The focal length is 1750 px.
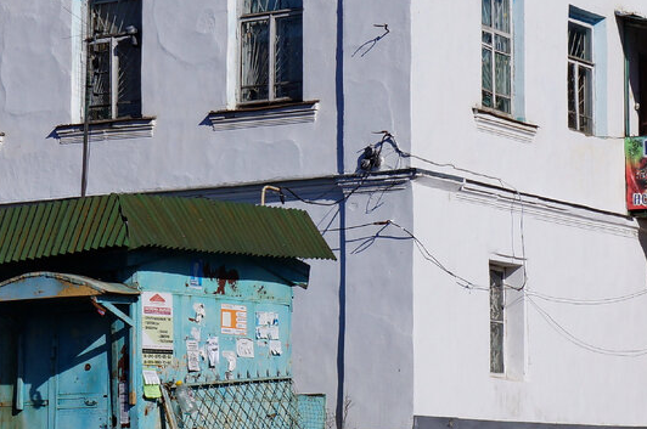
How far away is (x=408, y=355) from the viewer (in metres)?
19.5

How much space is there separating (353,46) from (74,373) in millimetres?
5835

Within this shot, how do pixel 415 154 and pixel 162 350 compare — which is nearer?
pixel 162 350

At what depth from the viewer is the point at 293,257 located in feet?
59.2

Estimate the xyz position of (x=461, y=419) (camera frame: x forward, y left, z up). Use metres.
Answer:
(20.05, -1.56, -2.32)

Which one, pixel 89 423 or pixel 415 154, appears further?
pixel 415 154

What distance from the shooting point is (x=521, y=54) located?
71.6 ft

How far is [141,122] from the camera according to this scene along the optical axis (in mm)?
21908

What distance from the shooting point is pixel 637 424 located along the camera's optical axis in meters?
23.4

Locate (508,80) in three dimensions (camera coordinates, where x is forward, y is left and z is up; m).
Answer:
(21.73, -2.31, 1.66)

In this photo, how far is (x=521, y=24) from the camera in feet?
71.6

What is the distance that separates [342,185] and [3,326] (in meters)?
4.97

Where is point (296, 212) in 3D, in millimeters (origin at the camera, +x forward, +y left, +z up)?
(18656, 292, 27)

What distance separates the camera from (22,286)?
640 inches

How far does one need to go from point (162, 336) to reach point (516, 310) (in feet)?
20.4

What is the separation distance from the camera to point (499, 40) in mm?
21652

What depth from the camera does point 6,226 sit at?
17.1 m

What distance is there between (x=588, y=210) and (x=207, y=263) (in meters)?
7.11

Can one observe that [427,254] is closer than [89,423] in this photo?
No

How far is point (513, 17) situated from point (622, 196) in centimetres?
319

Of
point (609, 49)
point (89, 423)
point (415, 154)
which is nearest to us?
point (89, 423)

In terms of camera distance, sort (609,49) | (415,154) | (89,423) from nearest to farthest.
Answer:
(89,423) < (415,154) < (609,49)

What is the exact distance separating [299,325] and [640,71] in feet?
22.6
